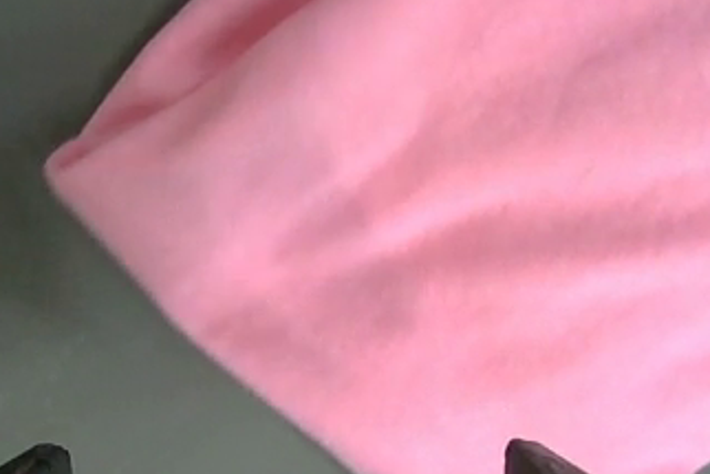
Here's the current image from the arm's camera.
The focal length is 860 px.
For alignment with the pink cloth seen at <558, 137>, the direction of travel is right.
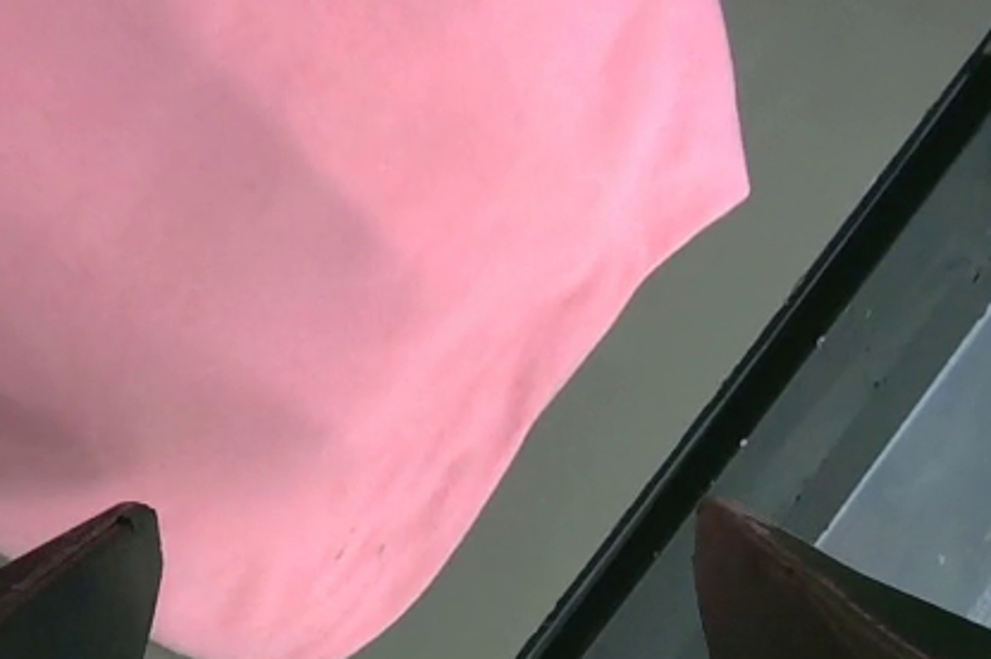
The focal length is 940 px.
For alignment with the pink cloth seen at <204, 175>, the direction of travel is left.
